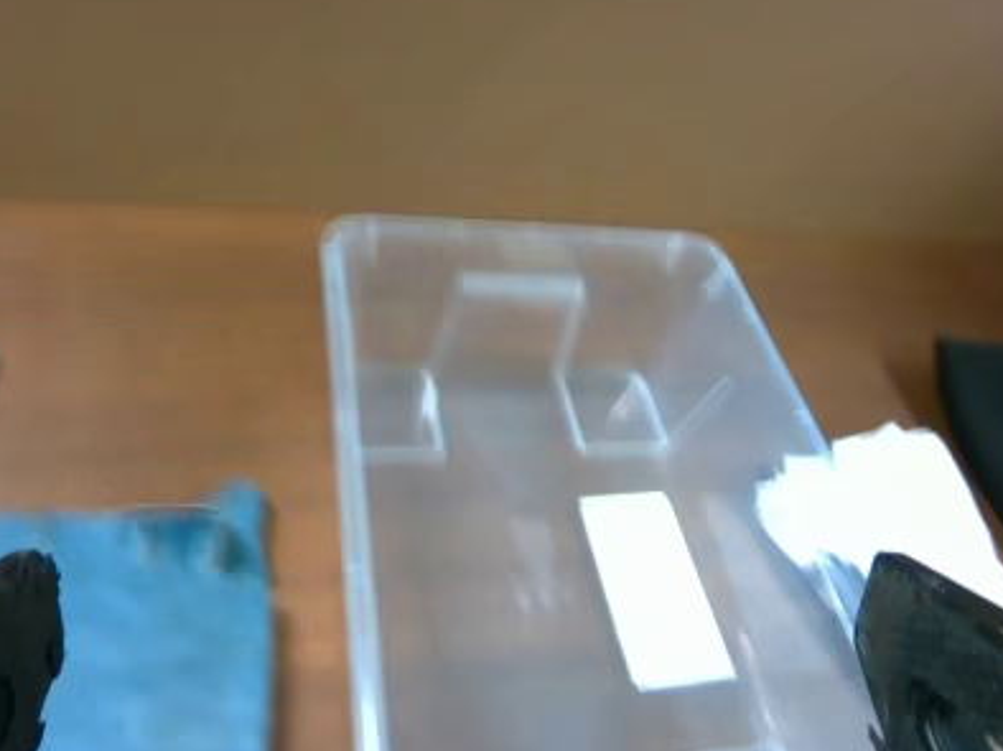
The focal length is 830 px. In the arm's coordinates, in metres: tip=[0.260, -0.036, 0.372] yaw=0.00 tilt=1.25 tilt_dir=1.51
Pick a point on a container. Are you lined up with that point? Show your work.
Container: at (591, 619)
Going straight down, the gripper lands: below the picture
Offset right in the picture: about 0.150 m
Offset up in the picture: about 0.176 m
Picture right, in the arm's axes = (cos(yaw), sin(yaw)) = (cos(0.00), sin(0.00)) = (1.000, 0.000)
Picture up, in the arm's axes = (-sin(yaw), cos(yaw)) = (0.000, 1.000)
Move = offset right * picture right + offset up * picture up = 0.150 * (1.000, 0.000) + 0.176 * (0.000, 1.000) = (0.150, 0.176) m
Goal = tip + move = (0.260, -0.036) + (0.150, 0.176) = (0.410, 0.140) m
Length of the move = sqrt(0.150^2 + 0.176^2) = 0.231 m
Lined up (within 0.02 m)? 0.231 >= 0.02, so no
